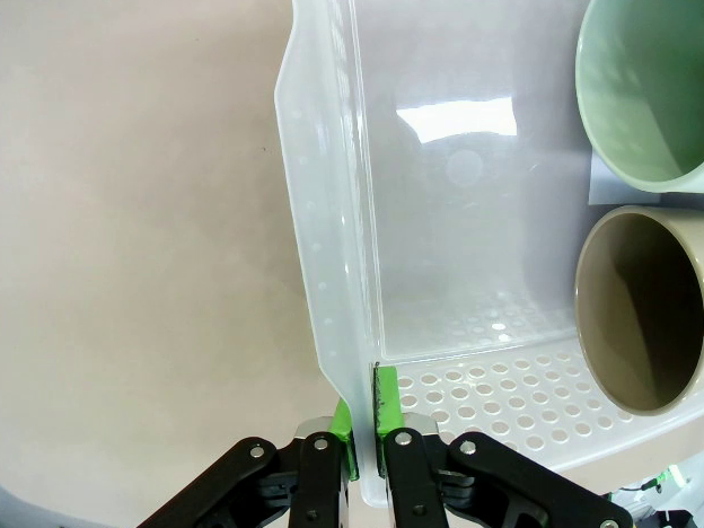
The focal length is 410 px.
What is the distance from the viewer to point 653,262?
0.173 metres

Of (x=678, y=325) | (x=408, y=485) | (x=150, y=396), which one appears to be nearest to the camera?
(x=408, y=485)

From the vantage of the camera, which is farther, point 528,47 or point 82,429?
point 82,429

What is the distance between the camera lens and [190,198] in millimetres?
164

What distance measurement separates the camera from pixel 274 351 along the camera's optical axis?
199 millimetres

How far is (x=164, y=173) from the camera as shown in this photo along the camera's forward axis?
6.24 inches

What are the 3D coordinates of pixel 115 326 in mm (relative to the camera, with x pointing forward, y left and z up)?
(191, 126, -33)

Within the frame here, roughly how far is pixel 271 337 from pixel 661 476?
2.371 ft

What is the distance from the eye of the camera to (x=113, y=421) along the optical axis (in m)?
0.222

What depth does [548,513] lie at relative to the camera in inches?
2.73

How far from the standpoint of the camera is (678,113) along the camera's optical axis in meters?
0.142

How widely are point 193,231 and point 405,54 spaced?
0.117m

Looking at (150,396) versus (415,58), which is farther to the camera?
(150,396)

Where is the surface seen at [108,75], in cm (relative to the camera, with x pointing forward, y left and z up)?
(13.8, 10.3, 8.0)

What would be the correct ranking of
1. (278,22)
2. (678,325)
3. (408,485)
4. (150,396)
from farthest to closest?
(150,396) > (678,325) > (278,22) > (408,485)

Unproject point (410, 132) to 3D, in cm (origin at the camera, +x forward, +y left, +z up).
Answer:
(16.3, -2.4, 5.5)

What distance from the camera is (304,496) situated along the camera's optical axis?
0.264 ft

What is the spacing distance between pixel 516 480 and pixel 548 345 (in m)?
0.134

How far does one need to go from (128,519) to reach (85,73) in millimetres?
360

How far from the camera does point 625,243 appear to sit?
6.66 inches

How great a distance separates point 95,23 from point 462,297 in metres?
0.213

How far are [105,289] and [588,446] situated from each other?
241 mm

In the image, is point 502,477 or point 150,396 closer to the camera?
point 502,477
